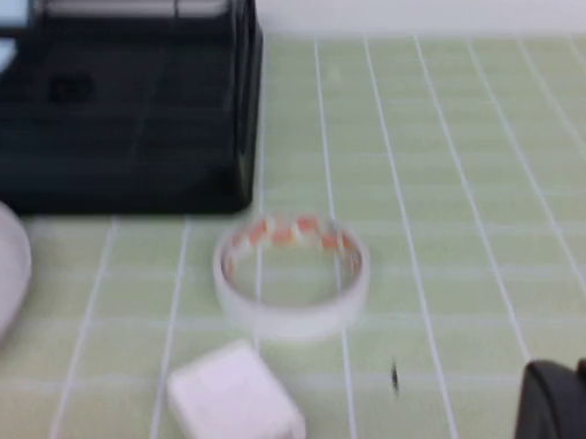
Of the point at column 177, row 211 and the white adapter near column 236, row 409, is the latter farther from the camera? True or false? False.
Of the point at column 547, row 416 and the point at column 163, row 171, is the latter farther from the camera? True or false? True.
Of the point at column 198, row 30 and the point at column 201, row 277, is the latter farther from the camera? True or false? False.
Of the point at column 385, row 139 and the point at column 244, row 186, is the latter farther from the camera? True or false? False.
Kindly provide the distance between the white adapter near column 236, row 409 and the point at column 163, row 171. About 7.9 inches.
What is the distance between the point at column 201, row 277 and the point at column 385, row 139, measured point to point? About 8.6 inches.
